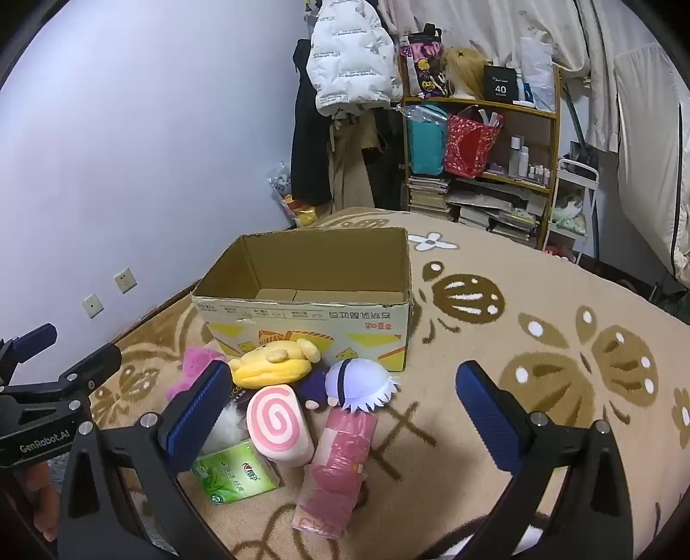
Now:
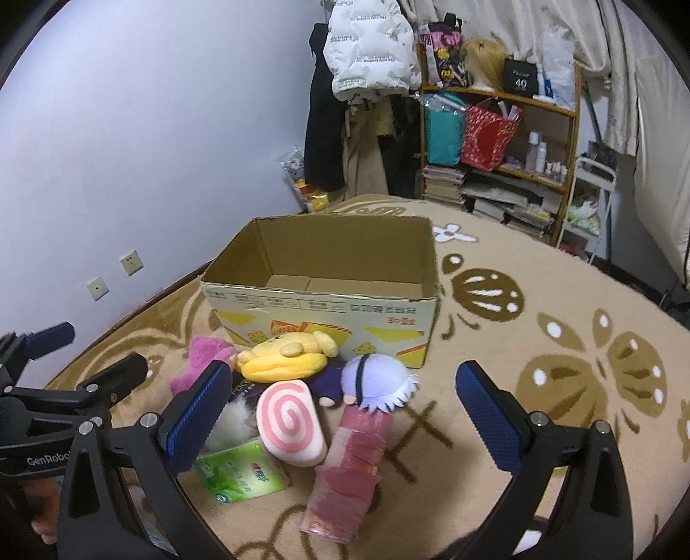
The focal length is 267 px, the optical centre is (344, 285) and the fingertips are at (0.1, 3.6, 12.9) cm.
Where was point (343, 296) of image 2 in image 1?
[322, 305]
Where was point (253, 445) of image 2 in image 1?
[244, 446]
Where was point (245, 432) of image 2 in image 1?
[237, 434]
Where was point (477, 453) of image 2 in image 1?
[460, 451]
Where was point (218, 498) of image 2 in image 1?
[213, 499]
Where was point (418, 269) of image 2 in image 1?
[397, 277]
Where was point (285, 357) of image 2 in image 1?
[271, 363]
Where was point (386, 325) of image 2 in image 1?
[365, 331]
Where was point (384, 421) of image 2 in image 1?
[367, 421]
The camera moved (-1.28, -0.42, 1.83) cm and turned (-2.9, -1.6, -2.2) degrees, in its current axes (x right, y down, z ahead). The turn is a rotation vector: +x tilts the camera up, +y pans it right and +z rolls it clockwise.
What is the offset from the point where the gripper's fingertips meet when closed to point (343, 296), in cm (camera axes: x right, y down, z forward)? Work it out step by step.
Match in image 1: (322, 305)
Lens distortion: small
Without the rotation = (322, 305) rotated by (2.9, 1.6, 2.2) degrees = (329, 291)
Disparity in x = 329 - 343 = -14 px
Pixels from centre = 329 - 344 = -15 px
Depth = (focal length * move right - pixels from centre * move ahead) / disparity = (267 * (-1.28) - (-15) * 1.83) / (-14) = (-341.76 - (-27.45)) / (-14) = -314.31 / (-14) = 22.5 cm
Right of the camera = (x - centre x) * depth / focal length = (343 - 344) * 22.5 / 267 = -0.1 cm
Down from the camera = (y - centre y) * depth / focal length = (296 - 285) * 22.5 / 267 = 0.9 cm
From the fingertips = (right, down, depth) - fingertips = (-0.1, 0.9, 22.5) - (0.1, 3.6, 12.9) = (-0.2, -2.7, 9.6) cm
Would the fingertips close on that exact spot? no
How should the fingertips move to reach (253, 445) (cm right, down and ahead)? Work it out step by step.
Match in image 1: (244, 446)
Lens distortion: too large to triangulate
Depth by eye ≈ 18.6 cm
Right of the camera ≈ -7.7 cm
Down from the camera ≈ 13.4 cm
From the fingertips = (right, down, depth) - fingertips = (-7.7, 13.4, 18.6) - (0.1, 3.6, 12.9) = (-7.8, 9.8, 5.7) cm
Would the fingertips close on that exact spot? no
